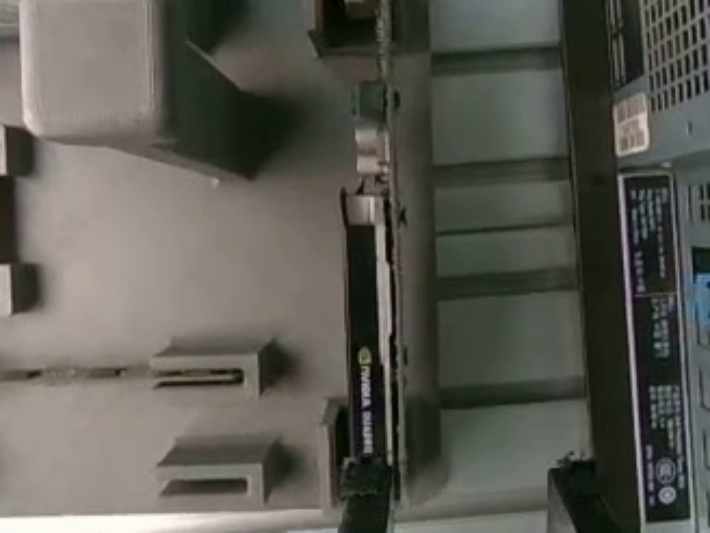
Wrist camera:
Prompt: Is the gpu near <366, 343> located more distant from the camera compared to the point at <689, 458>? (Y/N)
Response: N

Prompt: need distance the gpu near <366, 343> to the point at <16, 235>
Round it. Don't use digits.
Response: fifteen centimetres

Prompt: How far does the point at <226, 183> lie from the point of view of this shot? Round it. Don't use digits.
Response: thirty centimetres

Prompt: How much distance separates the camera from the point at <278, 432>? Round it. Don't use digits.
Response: thirty-one centimetres

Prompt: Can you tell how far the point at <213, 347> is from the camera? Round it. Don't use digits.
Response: thirty-one centimetres

